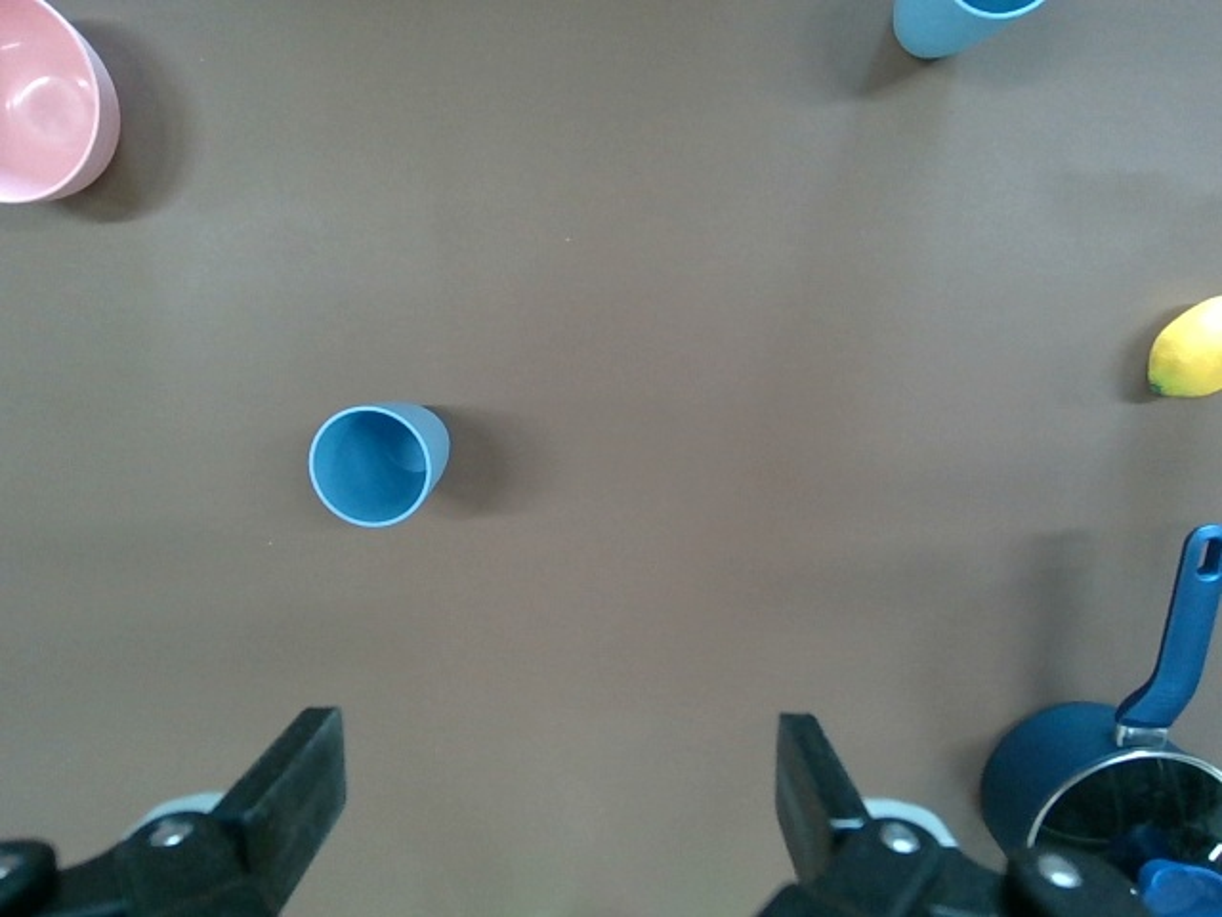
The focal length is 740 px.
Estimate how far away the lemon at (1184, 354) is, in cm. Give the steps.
Actual span ≈ 5.9 cm
Opposite edges: (1184, 312), (1184, 396)
Span in pixels = 396 − 312 = 84 px
Depth = focal length × actual span / span in pixels = 740 × 5.9 / 84 = 52.0 cm
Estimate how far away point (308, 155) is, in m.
0.537
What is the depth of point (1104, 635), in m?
0.596
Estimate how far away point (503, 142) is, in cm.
53.3
